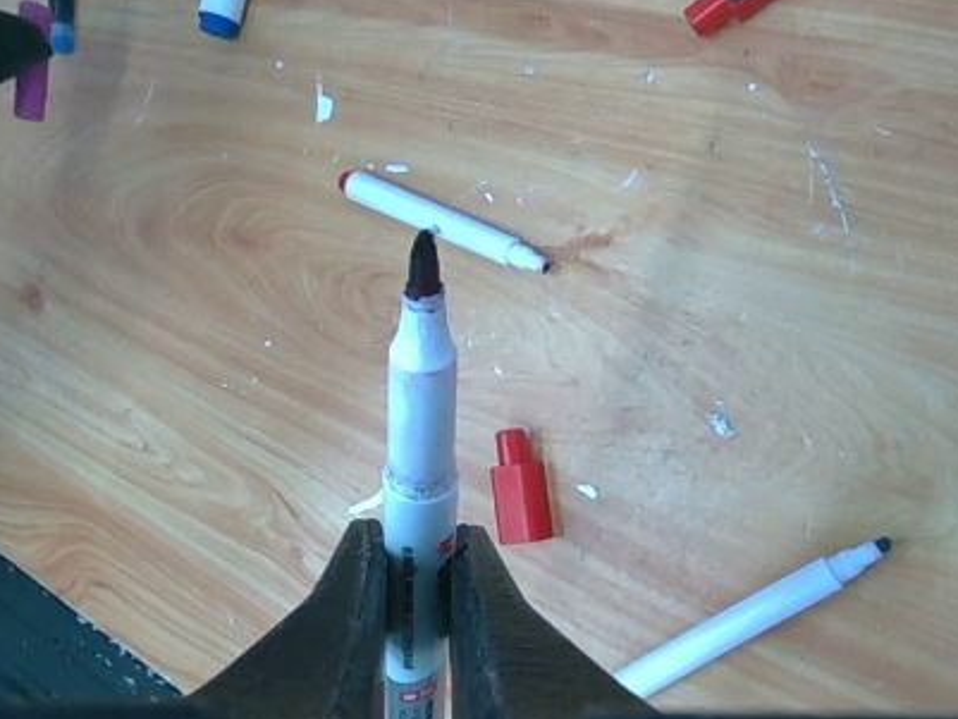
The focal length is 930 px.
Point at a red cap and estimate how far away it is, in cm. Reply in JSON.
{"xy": [519, 486], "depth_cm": 27.1}
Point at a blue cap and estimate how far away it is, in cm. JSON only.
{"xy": [211, 22], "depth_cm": 34.3}
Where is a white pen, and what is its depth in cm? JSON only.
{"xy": [424, 357], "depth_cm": 10.4}
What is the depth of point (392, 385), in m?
0.109
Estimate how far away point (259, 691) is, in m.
0.082
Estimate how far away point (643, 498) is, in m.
0.263
